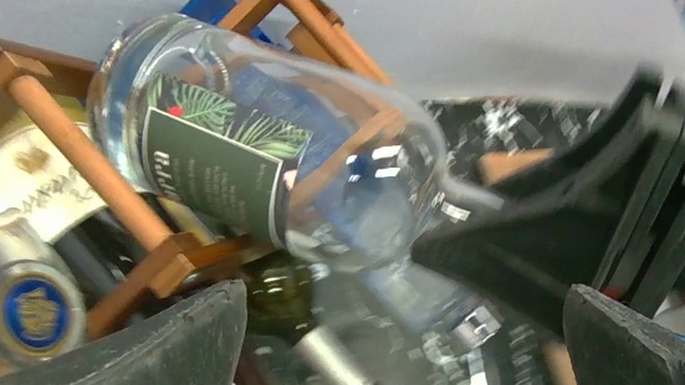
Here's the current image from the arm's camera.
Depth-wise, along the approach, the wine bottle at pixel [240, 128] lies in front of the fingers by 10 centimeters.
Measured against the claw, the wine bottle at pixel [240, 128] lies left.
